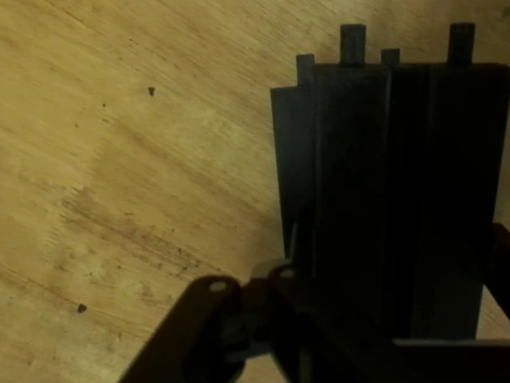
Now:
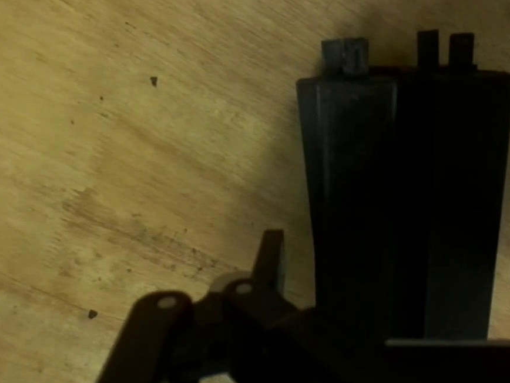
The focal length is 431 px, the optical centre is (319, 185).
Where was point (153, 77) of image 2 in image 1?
[151, 88]
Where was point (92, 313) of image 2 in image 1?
[82, 307]
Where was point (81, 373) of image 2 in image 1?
[68, 367]
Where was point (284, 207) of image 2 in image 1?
[264, 212]
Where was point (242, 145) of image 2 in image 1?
[228, 152]
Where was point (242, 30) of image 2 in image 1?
[231, 49]
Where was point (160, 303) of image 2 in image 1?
on the gripper
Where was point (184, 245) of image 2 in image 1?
[171, 245]
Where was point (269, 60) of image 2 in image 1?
[255, 75]
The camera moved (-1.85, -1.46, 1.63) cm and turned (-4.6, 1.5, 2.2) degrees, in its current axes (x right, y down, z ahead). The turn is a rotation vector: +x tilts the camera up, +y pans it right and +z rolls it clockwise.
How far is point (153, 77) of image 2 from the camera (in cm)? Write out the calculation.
In image 1: (151, 88)
Lens distortion: small
With the camera's turn undone = (151, 88) rotated by (4.6, -1.5, -2.2) degrees = (130, 57)
Disparity in x = 130 - 153 = -23 px
Pixels from centre = 130 - 319 = -189 px
Depth = (focal length * move right - pixels from centre * move ahead) / disparity = (431 * (-1.85) - (-189) * 1.63) / (-23) = (-797.35 - (-308.07)) / (-23) = -489.28 / (-23) = 21.3 cm
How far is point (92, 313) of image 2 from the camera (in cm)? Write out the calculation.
In image 1: (82, 307)
Lens distortion: small
With the camera's turn undone = (82, 307) rotated by (4.6, -1.5, -2.2) degrees = (76, 281)
Disparity in y = 281 - 313 = -32 px
Pixels from centre = 281 - 185 = 96 px
Depth = (focal length * move down - pixels from centre * move ahead) / disparity = (431 * (-1.46) - 96 * 1.63) / (-32) = (-629.26 - 156.48) / (-32) = -785.74 / (-32) = 24.6 cm
